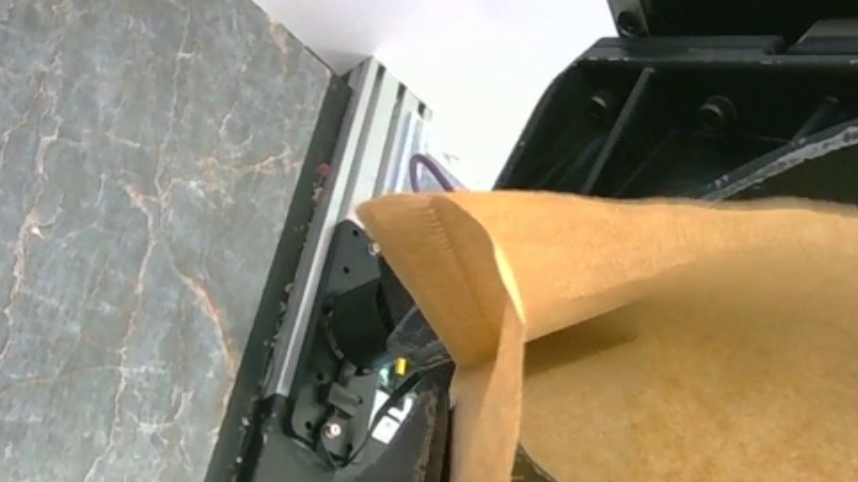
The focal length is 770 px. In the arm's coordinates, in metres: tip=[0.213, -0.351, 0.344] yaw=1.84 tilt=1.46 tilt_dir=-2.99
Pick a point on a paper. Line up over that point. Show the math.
Paper: at (766, 393)
Going straight down, the gripper lands at: (455, 402)
Offset right in the image ≈ 0.025 m
Offset up in the image ≈ -0.006 m
Image right, in the arm's axes = (cos(yaw), sin(yaw)) = (cos(1.84), sin(1.84)) = (-0.266, 0.964)
Image up, in the arm's axes = (-sin(yaw), cos(yaw)) = (-0.964, -0.266)
Move = offset right · image right + offset up · image up = 0.025 · (-0.266, 0.964) + (-0.006) · (-0.964, -0.266) = (-0.001, 0.026) m
Target = tip + move = (0.213, -0.351) + (-0.001, 0.026) = (0.212, -0.325) m
Distance to move = √((-0.001)² + 0.026²) = 0.026 m
Lined up to begin with (within 0.02 m)? 0.026 ≥ 0.02, so no
